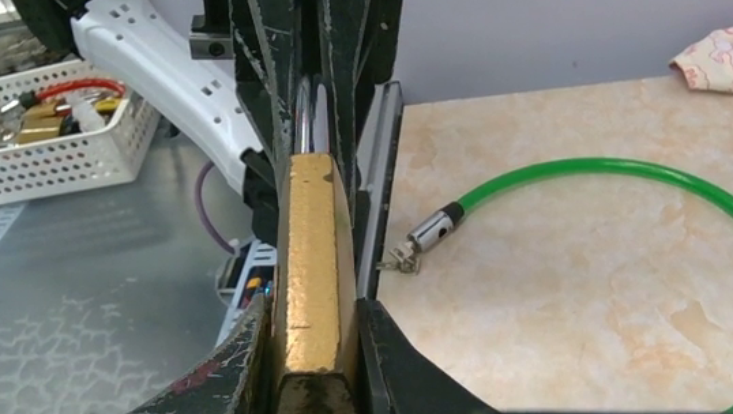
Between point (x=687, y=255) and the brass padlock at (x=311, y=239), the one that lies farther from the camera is point (x=687, y=255).
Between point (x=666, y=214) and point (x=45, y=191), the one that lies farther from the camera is point (x=45, y=191).
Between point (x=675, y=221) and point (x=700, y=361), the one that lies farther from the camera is point (x=675, y=221).
